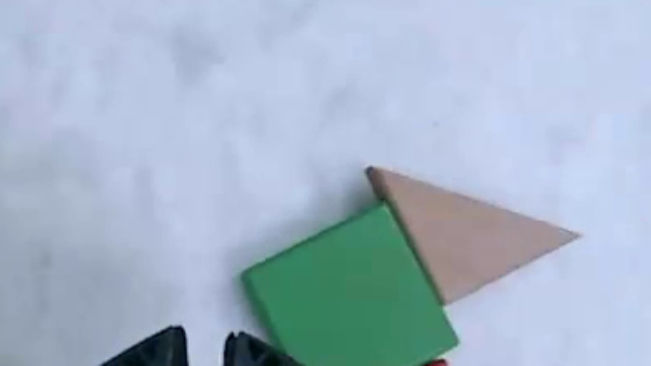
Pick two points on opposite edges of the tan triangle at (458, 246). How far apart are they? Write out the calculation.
Physical size ~ 2.4 cm
Edge pixels: (441, 300), (474, 198)
Apparent size = sqrt((474 - 441)**2 + (300 - 198)**2) = 107 px
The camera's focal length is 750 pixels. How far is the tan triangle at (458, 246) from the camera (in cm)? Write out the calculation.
Depth = focal length * physical size / apparent size = 750 * 2.4 / 107 = 16.8 cm
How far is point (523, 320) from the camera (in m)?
0.17
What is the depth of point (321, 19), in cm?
17.2
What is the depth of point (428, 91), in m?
0.17
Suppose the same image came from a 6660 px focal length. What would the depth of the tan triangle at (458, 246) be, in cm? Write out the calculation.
Depth = focal length * physical size / apparent size = 6660 * 2.4 / 107 = 149.4 cm
